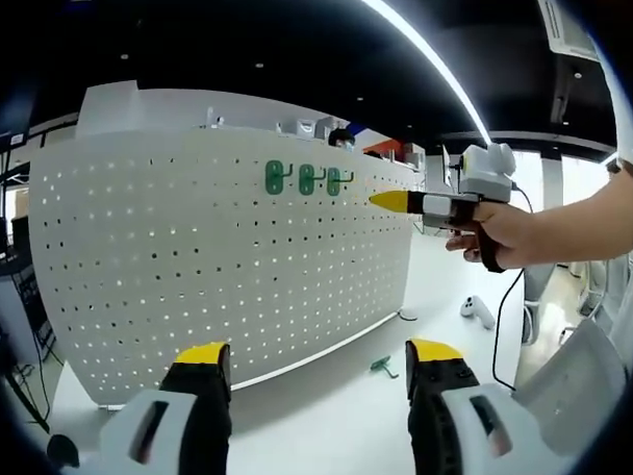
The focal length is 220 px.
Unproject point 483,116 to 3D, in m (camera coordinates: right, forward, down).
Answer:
(3.186, 2.809, -2.340)

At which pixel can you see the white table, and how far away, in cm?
(324, 425), 21.9 cm

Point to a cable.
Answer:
[498, 336]

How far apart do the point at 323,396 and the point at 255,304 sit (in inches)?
7.11

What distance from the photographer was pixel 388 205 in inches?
9.77

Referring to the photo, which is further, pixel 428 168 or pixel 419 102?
pixel 428 168

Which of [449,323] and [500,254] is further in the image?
[449,323]

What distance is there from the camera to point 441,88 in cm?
238.1

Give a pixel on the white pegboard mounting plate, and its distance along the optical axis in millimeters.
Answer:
(188, 258), 224 millimeters

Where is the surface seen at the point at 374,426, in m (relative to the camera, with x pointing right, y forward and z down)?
(0.080, 0.211, 0.258)

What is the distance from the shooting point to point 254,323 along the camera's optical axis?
0.943 ft

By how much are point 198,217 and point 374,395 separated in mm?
356

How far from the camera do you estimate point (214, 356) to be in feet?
0.27

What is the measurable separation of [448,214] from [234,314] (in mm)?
293

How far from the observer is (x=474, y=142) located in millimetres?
3908

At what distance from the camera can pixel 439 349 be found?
3.44 inches

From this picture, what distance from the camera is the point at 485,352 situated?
318 mm

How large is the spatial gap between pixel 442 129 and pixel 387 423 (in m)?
5.13

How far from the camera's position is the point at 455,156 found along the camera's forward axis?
15.086ft

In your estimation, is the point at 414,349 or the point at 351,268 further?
the point at 351,268
